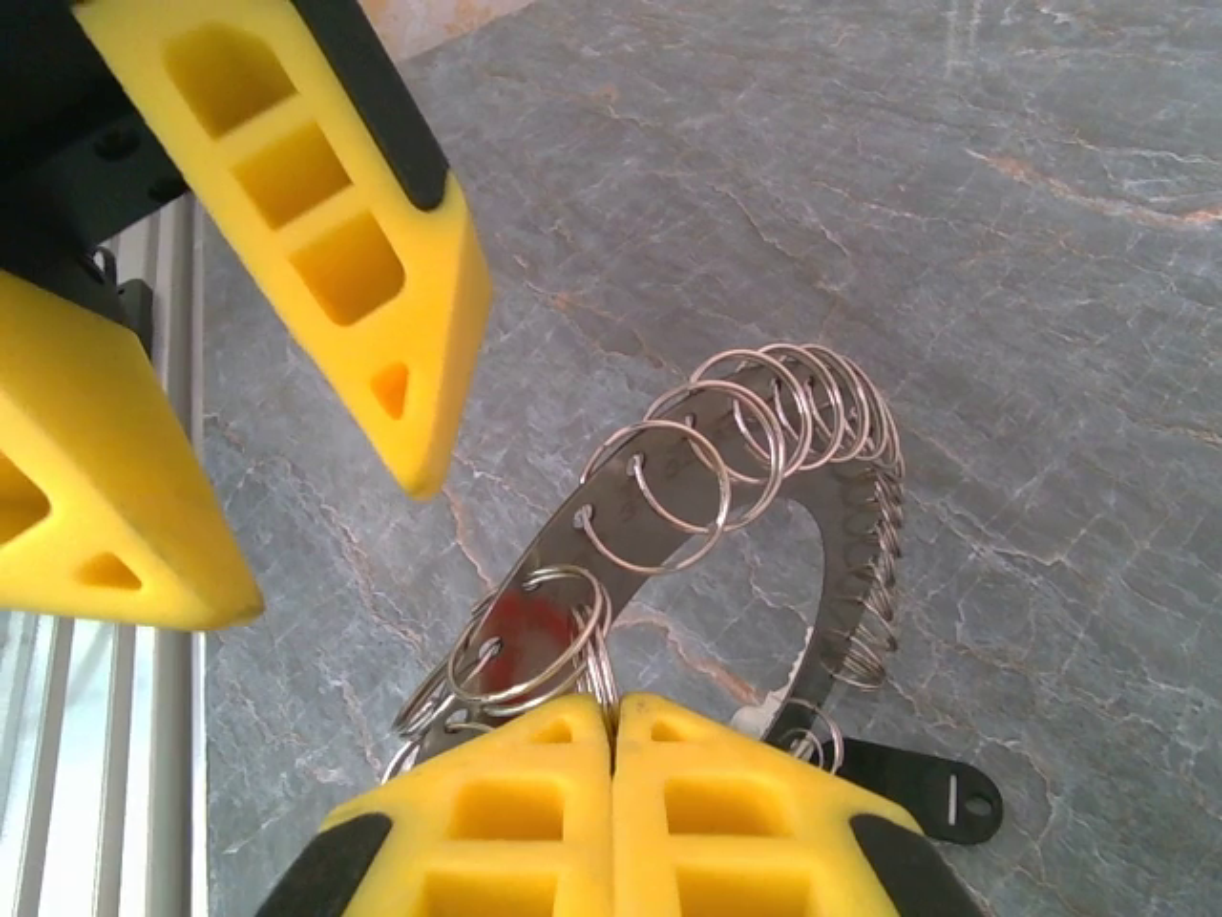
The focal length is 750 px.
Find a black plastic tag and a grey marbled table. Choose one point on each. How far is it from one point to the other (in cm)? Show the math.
Black plastic tag: pixel (923, 788), depth: about 19.1 cm
Grey marbled table: pixel (993, 289), depth: about 29.2 cm
Difference in the image plane: about 16.6 cm
Depth difference = 29.2 - 19.1 = 10.1 cm
Distance = sqrt(difference in the image plane^2 + depth difference^2) = sqrt(16.6^2 + 10.1^2) = 19.4 cm
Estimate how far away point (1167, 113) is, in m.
0.324
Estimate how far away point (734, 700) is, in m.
0.227
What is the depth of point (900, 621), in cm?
22.8
